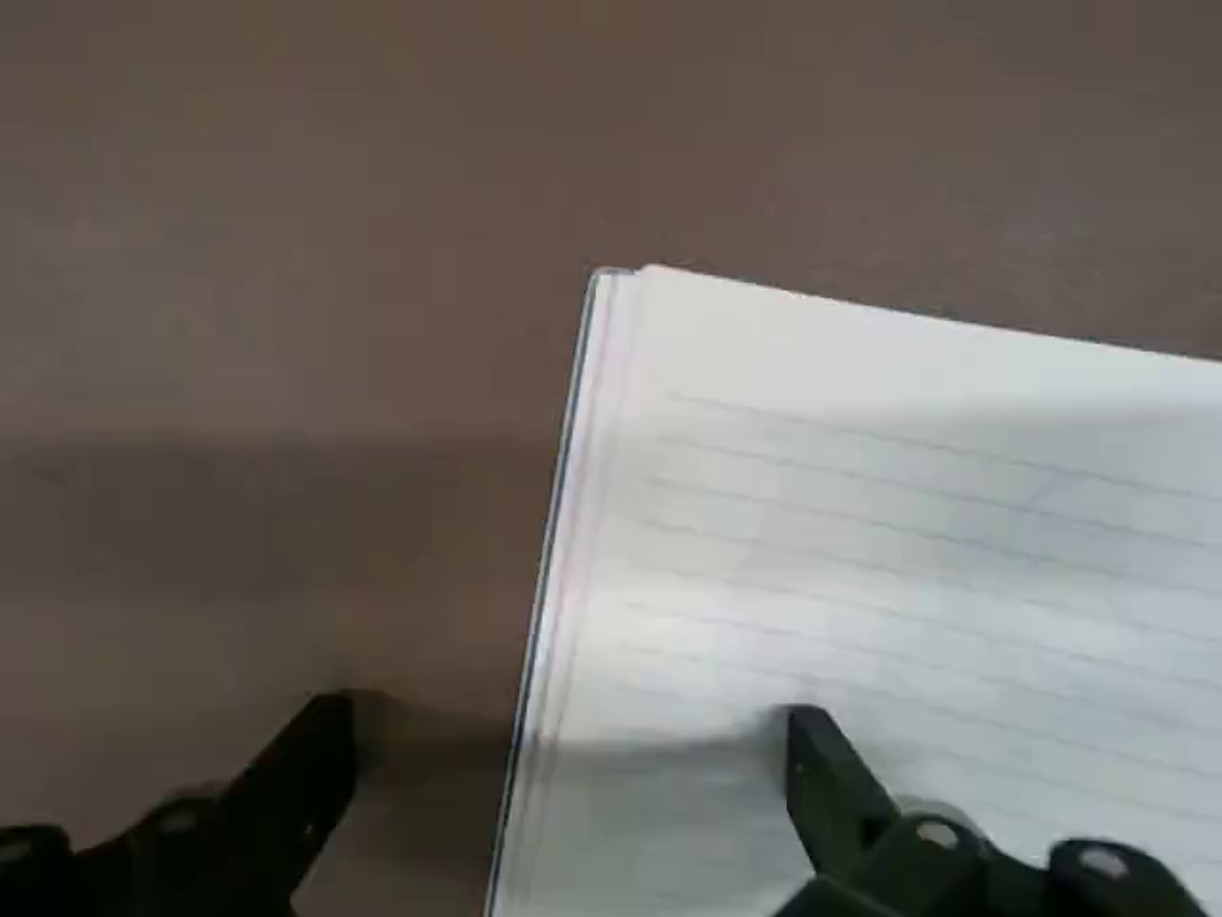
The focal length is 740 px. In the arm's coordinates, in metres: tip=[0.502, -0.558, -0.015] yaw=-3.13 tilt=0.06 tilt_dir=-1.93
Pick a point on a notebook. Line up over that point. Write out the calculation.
Notebook: pixel (936, 530)
Spot straight below the gripper: (575, 709)
Error right in the image ≈ 0.066 m
Error up in the image ≈ 0.040 m
Image right, in the arm's axes = (cos(yaw), sin(yaw)) = (cos(-3.13), sin(-3.13)) = (-1.000, -0.012)
Image up, in the arm's axes = (-sin(yaw), cos(yaw)) = (0.012, -1.000)
Move = error right × image right + error up × image up = 0.066 × (-1.000, -0.012) + 0.040 × (0.012, -1.000) = (-0.066, -0.041) m
Target = tip + move = (0.502, -0.558) + (-0.066, -0.041) = (0.436, -0.599) m
Length of the move = √((-0.066)² + (-0.041)²) = 0.078 m
Lined up before the move (within 0.02 m)? 0.078 ≥ 0.02, so no
